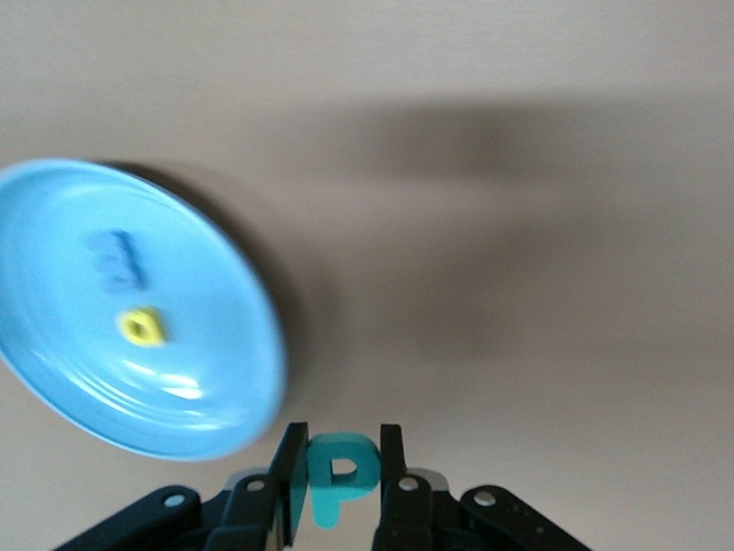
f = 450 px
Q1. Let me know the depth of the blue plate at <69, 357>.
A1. 0.292m.

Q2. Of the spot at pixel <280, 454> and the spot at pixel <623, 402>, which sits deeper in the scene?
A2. The spot at pixel <623, 402>.

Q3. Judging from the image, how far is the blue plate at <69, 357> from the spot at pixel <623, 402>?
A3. 0.341m.

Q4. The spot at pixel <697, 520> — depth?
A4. 0.263m.

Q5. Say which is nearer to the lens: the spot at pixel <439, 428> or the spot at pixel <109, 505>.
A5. The spot at pixel <439, 428>.

